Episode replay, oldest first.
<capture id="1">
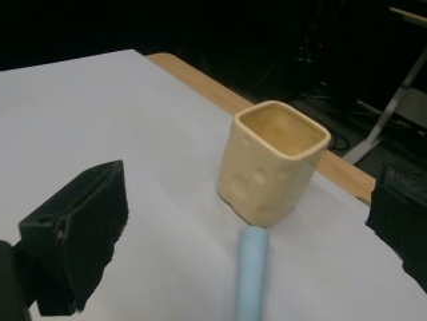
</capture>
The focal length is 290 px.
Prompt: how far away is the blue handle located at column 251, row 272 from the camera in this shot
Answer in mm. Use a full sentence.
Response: Relative to the camera, the blue handle located at column 251, row 272 sits at a depth of 264 millimeters.

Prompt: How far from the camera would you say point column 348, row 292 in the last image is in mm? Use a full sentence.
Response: Along the camera's viewing axis, point column 348, row 292 in the last image is 288 millimeters out.

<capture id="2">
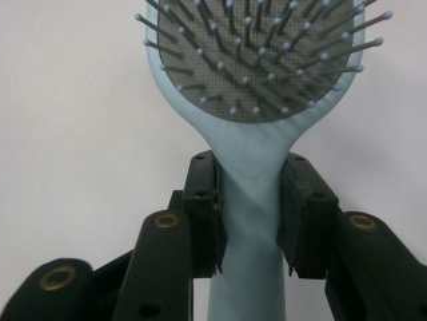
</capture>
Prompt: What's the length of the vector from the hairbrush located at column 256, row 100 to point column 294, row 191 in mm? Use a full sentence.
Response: As the crow flies, the hairbrush located at column 256, row 100 to point column 294, row 191 is 28 millimeters.

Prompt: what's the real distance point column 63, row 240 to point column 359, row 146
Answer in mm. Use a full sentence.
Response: A string stretched from point column 63, row 240 to point column 359, row 146 would measure 208 millimeters.

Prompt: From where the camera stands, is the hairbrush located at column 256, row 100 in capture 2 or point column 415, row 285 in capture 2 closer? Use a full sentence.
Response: Comparing the hairbrush located at column 256, row 100 in capture 2 and point column 415, row 285 in capture 2, the smaller distance from the camera belongs to point column 415, row 285 in capture 2.

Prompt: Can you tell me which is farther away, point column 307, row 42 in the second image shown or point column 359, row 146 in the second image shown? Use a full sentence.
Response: Given point column 307, row 42 in the second image shown and point column 359, row 146 in the second image shown, the farther one from the lens is point column 359, row 146 in the second image shown.

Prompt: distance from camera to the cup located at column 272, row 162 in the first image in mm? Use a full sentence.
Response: Relative to the camera, the cup located at column 272, row 162 in the first image sits at a depth of 265 millimeters.

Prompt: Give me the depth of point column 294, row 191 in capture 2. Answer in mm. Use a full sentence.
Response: The photo places point column 294, row 191 in capture 2 at a depth of 80 millimeters.

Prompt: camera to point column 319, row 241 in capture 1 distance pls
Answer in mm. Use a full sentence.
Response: The estimated depth of point column 319, row 241 in capture 1 from the camera is 329 millimeters.

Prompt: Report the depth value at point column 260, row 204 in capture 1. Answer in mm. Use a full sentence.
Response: Seen from the camera, point column 260, row 204 in capture 1 lies at a depth of 299 millimeters.

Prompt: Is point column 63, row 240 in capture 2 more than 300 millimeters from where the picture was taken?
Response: No.

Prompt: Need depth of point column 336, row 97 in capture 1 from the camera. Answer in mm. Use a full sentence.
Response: Relative to the camera, point column 336, row 97 in capture 1 sits at a depth of 1854 millimeters.

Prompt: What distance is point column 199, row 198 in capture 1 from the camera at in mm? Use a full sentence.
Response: Point column 199, row 198 in capture 1 lies at roughly 349 millimeters from the camera.

